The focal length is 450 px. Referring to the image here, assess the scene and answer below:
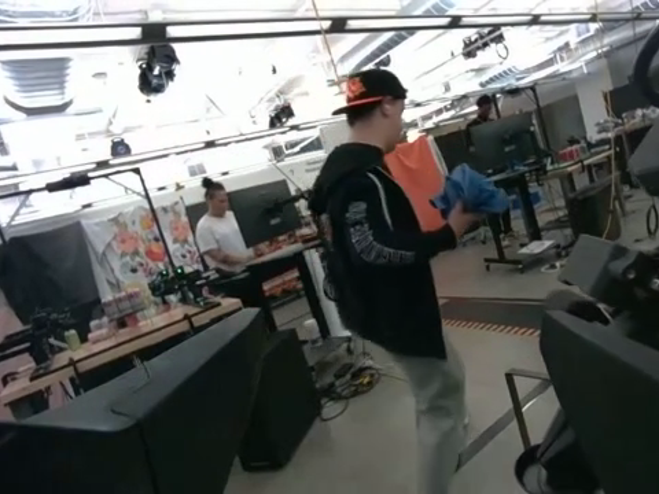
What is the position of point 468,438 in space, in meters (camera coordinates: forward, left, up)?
(2.044, -0.660, -0.907)

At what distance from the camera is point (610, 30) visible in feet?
16.079

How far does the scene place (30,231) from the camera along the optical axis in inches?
143.24

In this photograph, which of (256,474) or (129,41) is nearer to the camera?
(256,474)

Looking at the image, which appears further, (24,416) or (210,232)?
(210,232)

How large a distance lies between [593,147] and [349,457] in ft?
15.019

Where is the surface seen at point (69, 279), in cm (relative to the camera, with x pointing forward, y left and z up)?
(367.5, 205.9, -25.7)

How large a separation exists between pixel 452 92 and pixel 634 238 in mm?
2603

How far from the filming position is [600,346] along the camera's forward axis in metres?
0.080

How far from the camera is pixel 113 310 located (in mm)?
2816

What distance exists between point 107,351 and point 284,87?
11.884ft

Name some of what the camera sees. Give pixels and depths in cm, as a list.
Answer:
- person [387,275]: 117.4 cm

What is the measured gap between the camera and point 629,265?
0.209 m

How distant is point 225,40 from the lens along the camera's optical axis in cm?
286.7

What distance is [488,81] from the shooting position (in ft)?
17.165

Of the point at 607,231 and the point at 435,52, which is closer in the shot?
the point at 607,231

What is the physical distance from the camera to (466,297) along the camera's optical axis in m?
4.129

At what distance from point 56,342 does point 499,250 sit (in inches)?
161.76
